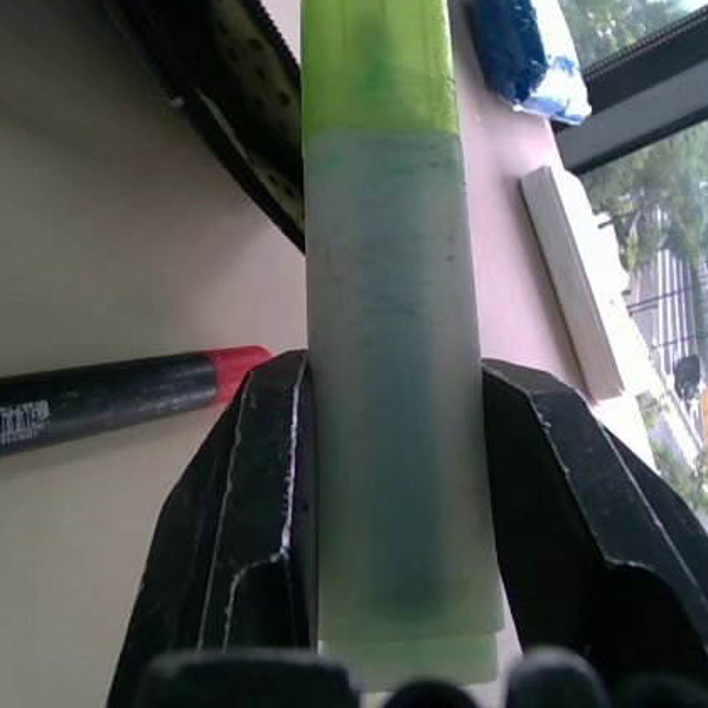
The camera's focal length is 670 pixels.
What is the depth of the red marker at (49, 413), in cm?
14.5
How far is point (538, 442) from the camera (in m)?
0.071
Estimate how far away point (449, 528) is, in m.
0.083
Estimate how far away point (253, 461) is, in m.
0.066
